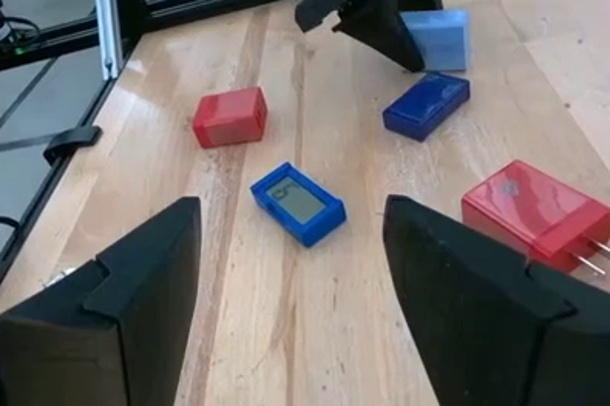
Prompt: Which sits in front relative to the camera, the red plug charger at column 524, row 207 or the blue clock at column 297, row 203? Answer in a sentence.
Response: The red plug charger is nearer.

Prompt: Verify: width of the blue clock at column 297, row 203 > 6 centimetres?
Response: no

Prompt: Kindly provide the distance between the red plug charger at column 524, row 207 and the blue clock at column 297, row 203. Answer in a sentence.
Response: The distance is about 13.3 centimetres.

